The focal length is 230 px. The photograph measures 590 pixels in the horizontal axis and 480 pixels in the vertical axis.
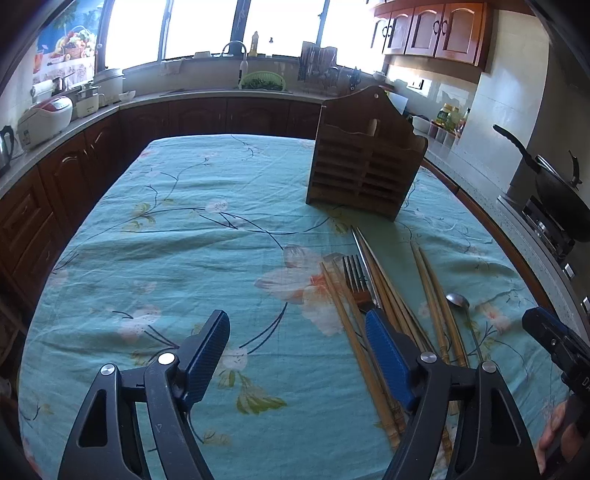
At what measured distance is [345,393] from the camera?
5.69 inches

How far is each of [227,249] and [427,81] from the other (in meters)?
1.746

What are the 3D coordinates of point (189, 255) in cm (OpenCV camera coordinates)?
(-11.1, 0.3, 21.4)

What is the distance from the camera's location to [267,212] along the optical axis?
11.18 inches

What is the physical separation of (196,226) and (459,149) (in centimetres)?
106.5

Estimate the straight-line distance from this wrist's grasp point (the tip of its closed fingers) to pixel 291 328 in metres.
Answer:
0.056

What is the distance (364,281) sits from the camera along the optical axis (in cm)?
22.8

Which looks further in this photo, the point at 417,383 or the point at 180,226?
the point at 180,226

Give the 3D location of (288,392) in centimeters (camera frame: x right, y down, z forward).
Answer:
(-0.7, 10.0, 14.1)

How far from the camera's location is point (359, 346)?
17.5 cm

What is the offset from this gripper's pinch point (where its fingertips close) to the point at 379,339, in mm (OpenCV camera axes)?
(38, 5, -35)

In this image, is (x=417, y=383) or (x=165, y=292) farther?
(x=165, y=292)

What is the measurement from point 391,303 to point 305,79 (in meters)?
1.624

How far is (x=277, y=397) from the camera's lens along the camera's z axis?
5.39 inches

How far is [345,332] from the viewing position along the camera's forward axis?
184 mm

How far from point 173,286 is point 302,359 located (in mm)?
131

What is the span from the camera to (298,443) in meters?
0.113

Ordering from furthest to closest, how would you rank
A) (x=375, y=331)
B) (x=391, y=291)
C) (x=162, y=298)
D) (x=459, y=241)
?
(x=459, y=241)
(x=391, y=291)
(x=162, y=298)
(x=375, y=331)

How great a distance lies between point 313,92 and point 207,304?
62.60 inches

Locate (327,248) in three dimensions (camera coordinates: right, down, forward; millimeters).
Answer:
(33, -5, 256)

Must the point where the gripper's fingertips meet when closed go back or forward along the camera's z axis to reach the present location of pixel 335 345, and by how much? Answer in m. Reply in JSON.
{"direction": "forward", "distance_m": 0.043}

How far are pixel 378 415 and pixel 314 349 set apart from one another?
0.251ft

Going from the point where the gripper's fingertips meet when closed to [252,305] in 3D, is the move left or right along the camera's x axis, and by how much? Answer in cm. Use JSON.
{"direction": "left", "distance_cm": 3.9}

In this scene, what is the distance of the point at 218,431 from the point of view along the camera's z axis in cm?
11.0

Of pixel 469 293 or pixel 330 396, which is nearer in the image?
pixel 330 396

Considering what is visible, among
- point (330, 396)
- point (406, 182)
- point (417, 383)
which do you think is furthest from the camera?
point (406, 182)

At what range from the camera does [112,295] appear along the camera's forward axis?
0.160 m
